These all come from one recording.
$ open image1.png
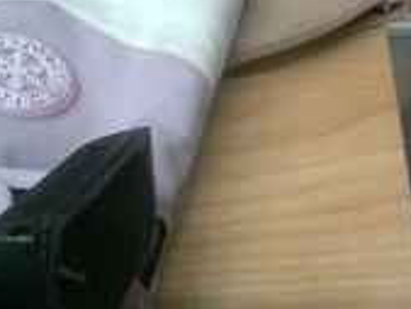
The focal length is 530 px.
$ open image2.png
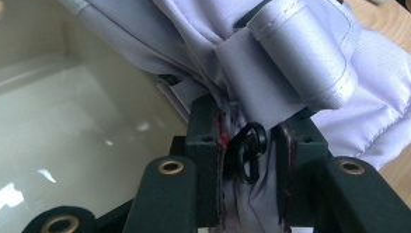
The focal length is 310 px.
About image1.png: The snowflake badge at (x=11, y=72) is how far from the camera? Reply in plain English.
152 mm or so.
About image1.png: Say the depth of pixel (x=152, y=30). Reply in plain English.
About 171 mm.
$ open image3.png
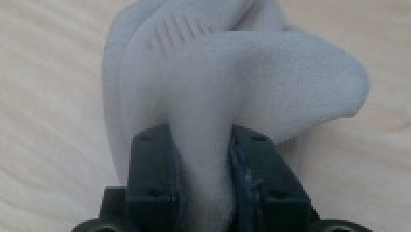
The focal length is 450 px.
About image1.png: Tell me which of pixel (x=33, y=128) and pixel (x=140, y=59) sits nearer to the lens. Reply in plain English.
Pixel (x=33, y=128) sits closer.
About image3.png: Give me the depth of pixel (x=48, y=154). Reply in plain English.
I'd say 178 mm.
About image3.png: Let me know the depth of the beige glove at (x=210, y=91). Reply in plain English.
The depth is 102 mm.
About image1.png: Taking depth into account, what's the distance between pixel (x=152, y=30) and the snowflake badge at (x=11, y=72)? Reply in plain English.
Around 43 mm, point to point.
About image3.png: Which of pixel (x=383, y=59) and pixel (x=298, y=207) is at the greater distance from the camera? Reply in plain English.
Pixel (x=383, y=59), I'd say.
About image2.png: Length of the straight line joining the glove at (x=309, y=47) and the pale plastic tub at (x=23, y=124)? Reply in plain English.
I get 249 mm.
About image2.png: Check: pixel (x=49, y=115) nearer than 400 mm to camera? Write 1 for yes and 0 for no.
1
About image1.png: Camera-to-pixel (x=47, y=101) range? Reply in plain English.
Pixel (x=47, y=101) sits about 147 mm away.
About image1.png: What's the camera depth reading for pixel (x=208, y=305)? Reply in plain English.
I'd estimate 137 mm.
